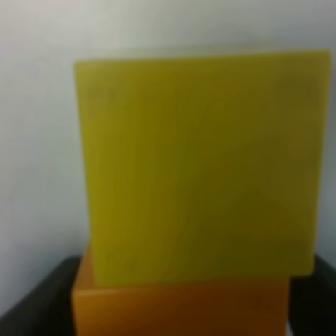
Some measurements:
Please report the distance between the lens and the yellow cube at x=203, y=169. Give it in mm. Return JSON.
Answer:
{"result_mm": 80}
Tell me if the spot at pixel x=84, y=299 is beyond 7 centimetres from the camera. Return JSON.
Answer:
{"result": true}
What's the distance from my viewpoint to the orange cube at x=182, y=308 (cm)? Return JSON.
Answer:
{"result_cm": 9.1}
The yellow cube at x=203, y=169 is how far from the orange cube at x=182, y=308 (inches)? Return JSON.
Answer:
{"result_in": 1.3}
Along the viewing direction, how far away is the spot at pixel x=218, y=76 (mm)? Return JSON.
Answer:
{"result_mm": 74}
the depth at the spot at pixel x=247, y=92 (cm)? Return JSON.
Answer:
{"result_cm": 7.5}
